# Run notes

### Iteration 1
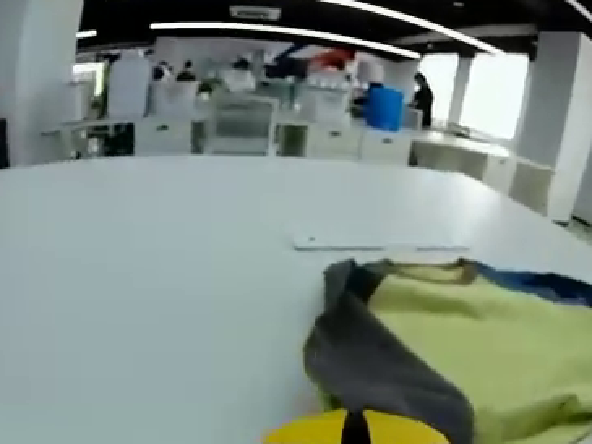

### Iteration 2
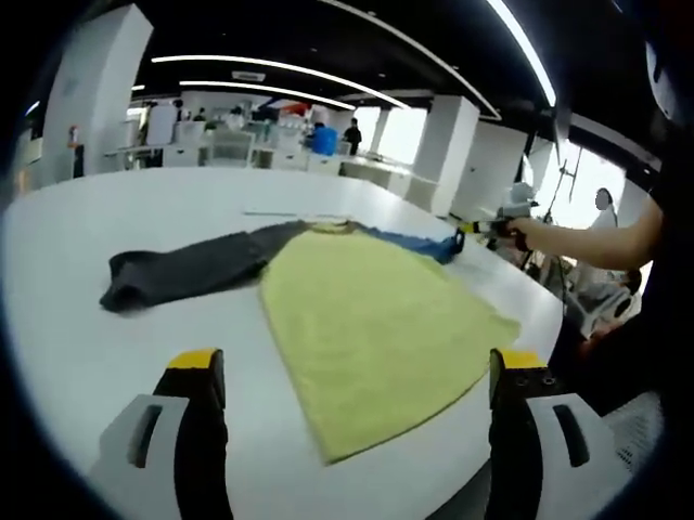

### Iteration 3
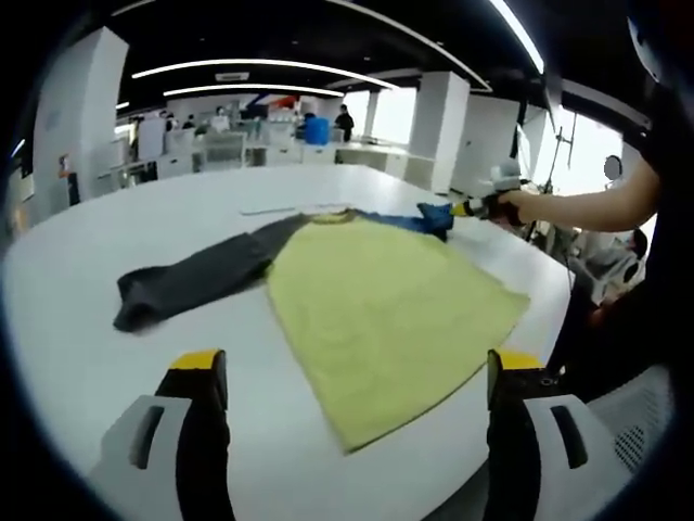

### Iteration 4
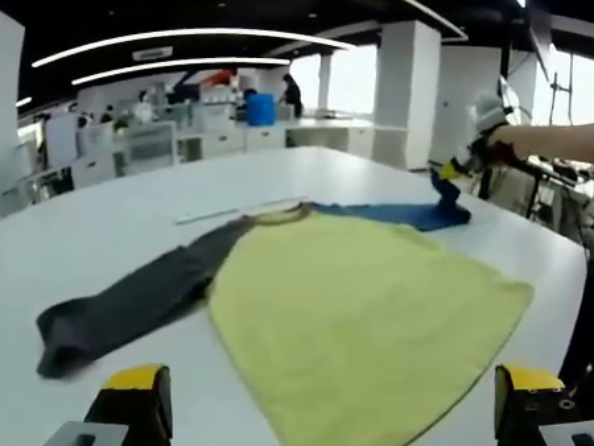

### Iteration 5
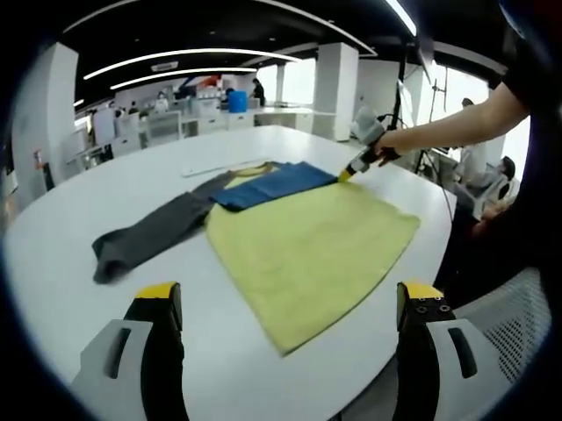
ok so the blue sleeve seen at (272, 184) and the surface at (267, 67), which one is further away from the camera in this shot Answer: the surface at (267, 67)
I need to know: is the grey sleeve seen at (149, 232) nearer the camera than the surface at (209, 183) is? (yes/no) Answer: yes
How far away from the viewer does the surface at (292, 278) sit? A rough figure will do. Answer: around 22 centimetres
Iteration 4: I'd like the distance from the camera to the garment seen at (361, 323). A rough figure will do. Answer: around 26 centimetres
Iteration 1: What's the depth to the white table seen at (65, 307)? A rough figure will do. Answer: around 30 centimetres
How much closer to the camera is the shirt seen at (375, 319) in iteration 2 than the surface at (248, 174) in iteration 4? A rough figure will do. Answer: 55 centimetres
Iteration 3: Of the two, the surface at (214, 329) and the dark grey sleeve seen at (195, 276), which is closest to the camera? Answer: the surface at (214, 329)
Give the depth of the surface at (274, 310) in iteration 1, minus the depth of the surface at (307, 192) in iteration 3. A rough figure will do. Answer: -34 centimetres
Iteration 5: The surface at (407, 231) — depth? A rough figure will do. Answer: around 31 centimetres
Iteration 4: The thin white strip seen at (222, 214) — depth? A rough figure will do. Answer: around 55 centimetres
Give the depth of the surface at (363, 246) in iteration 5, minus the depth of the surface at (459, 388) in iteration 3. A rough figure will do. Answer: 9 centimetres
